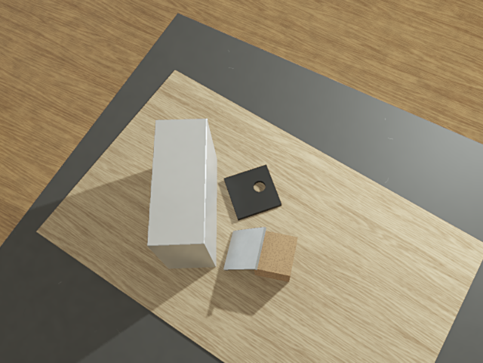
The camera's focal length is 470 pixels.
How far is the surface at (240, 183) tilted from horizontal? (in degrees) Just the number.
0
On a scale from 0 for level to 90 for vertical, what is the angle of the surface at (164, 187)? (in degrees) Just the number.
0
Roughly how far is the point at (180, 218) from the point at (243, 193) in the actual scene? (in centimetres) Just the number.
17
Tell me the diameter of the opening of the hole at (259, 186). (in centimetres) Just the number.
2
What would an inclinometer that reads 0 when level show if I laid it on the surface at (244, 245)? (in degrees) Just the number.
47
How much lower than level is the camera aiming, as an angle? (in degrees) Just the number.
67
